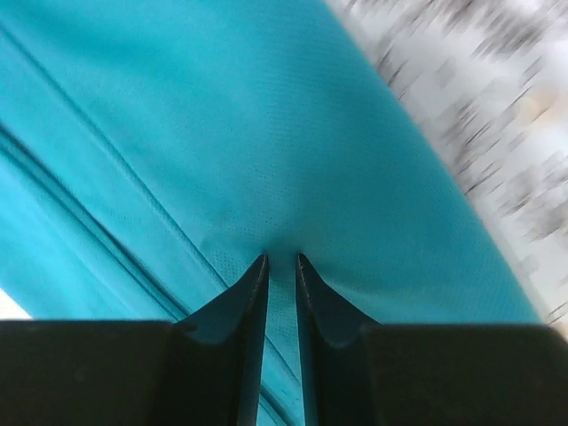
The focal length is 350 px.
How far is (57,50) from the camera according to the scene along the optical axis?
0.431 feet

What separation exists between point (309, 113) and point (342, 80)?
1.5cm

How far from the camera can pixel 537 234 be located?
4.77 inches

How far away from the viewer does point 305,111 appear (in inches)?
4.79

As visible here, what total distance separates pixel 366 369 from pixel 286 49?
108mm

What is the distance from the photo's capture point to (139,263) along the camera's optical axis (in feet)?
0.526

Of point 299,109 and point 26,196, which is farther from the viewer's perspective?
point 26,196

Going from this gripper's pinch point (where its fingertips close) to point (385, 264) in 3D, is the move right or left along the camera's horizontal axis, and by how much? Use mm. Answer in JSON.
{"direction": "right", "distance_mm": 41}

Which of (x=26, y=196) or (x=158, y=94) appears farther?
(x=26, y=196)

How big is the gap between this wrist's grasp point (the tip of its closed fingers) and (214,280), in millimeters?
32

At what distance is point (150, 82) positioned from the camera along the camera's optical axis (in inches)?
5.09

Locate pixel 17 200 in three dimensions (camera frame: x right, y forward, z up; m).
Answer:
(-0.122, 0.158, 0.008)

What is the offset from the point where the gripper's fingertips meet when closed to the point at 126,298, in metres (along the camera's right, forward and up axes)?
(-0.076, 0.020, -0.021)

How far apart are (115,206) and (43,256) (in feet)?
0.173

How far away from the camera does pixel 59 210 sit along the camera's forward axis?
157 millimetres

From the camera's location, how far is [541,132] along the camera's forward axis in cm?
10.8

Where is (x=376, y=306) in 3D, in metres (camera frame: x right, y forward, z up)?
(0.038, 0.143, -0.037)

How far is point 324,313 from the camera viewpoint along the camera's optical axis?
0.276ft

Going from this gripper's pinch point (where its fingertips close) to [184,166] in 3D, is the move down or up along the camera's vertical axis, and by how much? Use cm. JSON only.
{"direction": "up", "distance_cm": 3.9}

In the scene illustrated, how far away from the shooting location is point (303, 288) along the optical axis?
0.346 ft

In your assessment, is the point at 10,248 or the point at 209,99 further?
the point at 10,248

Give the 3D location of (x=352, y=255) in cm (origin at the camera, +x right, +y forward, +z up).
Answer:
(2.7, 13.8, -1.5)

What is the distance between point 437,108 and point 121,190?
12.8cm

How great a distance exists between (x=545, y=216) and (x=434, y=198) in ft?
0.121

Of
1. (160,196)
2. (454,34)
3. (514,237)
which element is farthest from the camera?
(160,196)

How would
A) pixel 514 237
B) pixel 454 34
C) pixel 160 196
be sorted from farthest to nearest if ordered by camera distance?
pixel 160 196, pixel 514 237, pixel 454 34

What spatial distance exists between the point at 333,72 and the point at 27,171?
0.138 meters
